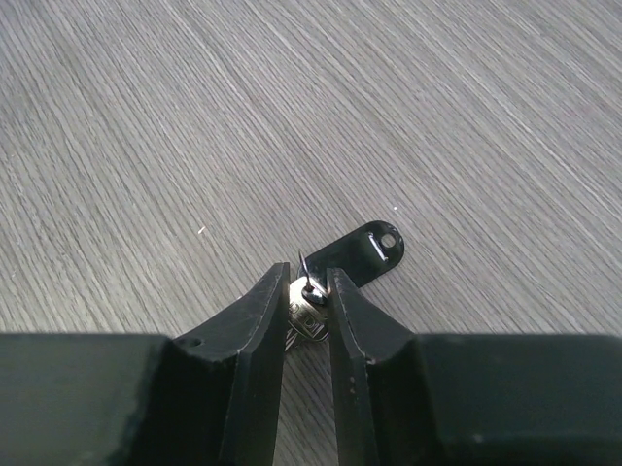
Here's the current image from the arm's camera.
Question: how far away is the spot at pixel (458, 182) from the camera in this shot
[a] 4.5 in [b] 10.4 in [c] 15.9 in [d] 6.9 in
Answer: [d]

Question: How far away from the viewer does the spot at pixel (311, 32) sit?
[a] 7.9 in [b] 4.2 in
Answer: [a]

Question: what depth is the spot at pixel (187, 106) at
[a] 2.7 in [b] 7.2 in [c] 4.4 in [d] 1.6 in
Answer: [b]

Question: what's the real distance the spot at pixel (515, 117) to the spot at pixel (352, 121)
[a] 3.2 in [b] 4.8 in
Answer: [a]

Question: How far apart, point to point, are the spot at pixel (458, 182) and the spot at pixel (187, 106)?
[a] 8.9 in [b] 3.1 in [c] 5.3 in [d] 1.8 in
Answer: [c]

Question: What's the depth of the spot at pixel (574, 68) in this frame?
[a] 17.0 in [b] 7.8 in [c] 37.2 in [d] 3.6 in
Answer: [b]

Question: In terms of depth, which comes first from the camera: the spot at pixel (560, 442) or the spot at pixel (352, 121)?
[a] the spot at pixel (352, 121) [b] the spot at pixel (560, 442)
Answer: [b]

